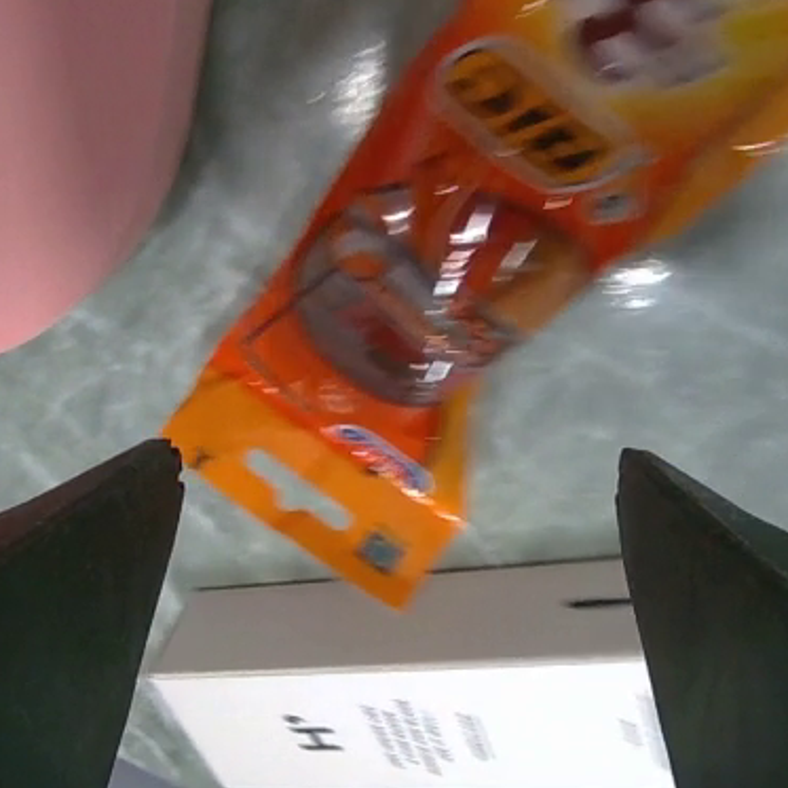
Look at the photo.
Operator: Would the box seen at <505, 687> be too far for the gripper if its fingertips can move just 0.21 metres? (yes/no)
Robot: no
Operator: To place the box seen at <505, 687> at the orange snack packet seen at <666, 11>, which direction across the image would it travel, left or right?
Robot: right
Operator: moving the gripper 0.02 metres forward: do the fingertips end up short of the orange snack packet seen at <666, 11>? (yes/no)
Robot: yes
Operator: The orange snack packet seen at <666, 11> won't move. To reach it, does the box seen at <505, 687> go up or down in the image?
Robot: up
